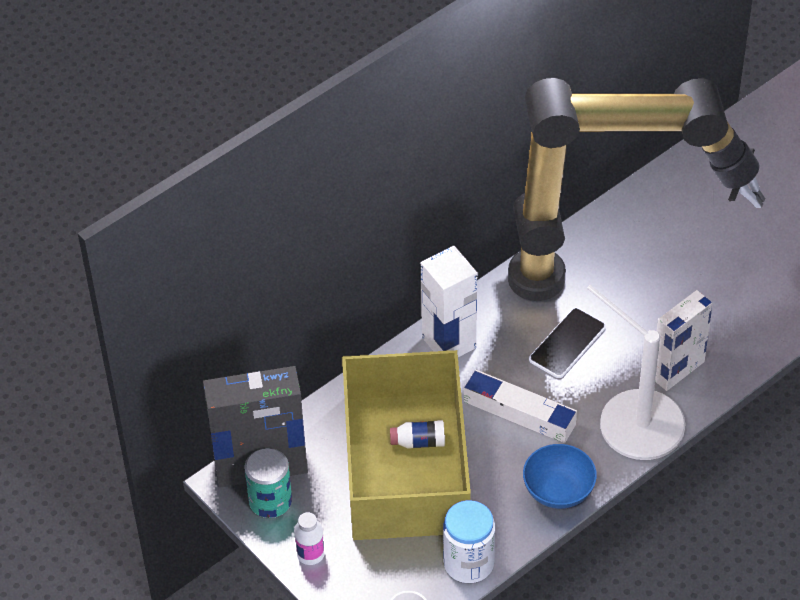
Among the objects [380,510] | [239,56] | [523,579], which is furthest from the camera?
[239,56]

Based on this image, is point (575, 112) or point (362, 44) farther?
point (362, 44)

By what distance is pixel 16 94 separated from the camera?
530.9 centimetres

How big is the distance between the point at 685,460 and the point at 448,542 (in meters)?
1.084

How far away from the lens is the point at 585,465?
3836 millimetres

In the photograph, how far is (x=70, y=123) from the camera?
17.210 ft

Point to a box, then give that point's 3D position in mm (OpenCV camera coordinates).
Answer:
(520, 406), at (210, 186, 3899)

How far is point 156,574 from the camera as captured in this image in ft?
14.248

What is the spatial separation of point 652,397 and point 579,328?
262 millimetres

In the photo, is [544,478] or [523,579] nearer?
[544,478]

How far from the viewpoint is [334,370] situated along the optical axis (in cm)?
432.9

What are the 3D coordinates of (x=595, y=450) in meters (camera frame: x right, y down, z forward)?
(0.340, 0.262, 3.891)

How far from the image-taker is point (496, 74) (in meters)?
4.077

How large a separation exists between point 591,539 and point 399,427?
0.770 meters

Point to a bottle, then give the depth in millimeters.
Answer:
[309,539], 3699 millimeters

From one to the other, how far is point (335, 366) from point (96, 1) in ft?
5.216

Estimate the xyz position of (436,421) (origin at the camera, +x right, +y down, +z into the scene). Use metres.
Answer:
(0.063, 0.211, 3.882)

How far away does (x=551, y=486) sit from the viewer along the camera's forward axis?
12.599 feet

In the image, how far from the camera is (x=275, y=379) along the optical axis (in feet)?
12.179
